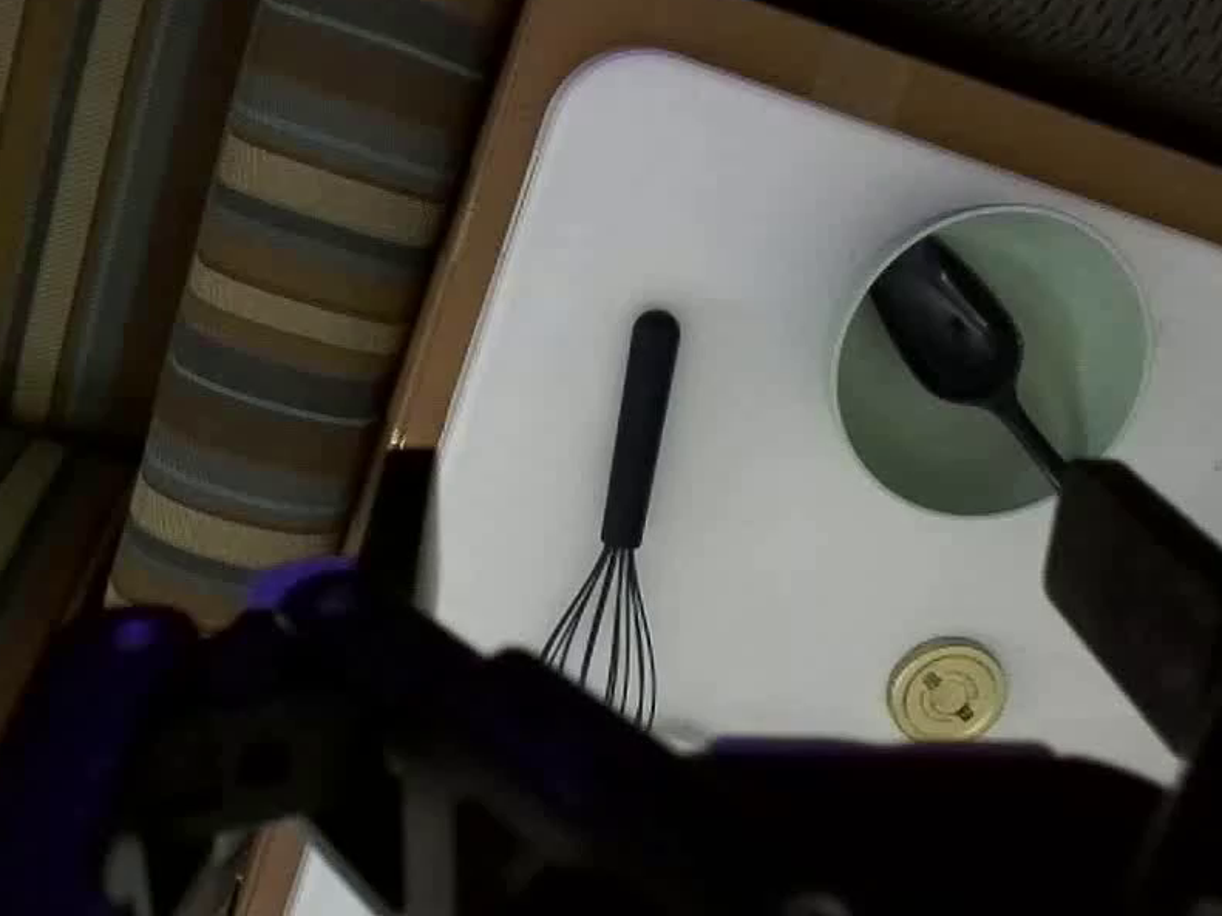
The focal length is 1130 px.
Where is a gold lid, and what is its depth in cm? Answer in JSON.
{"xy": [946, 686], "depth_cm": 63.6}
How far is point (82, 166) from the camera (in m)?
0.793
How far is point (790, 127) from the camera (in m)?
0.555
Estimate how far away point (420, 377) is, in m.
0.622
